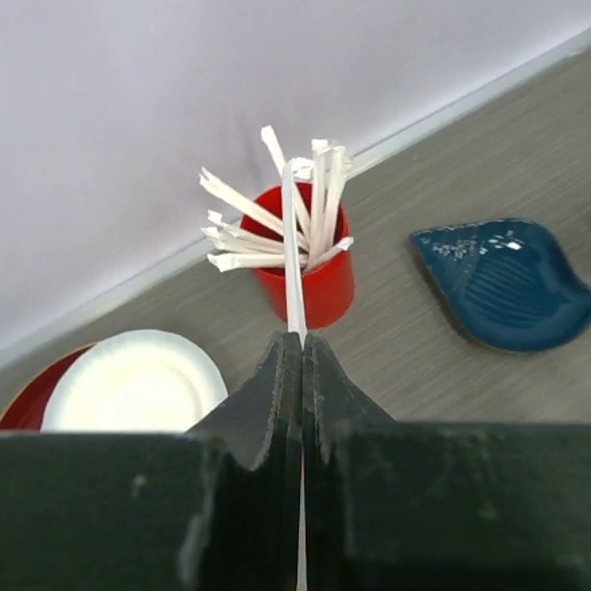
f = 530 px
Prompt: Width across the blue leaf dish, please.
A) 14 centimetres
B) 22 centimetres
Response: A

Prompt: Find the depth of the blue leaf dish.
A) 28 centimetres
B) 60 centimetres
C) 41 centimetres
D) 89 centimetres
Response: B

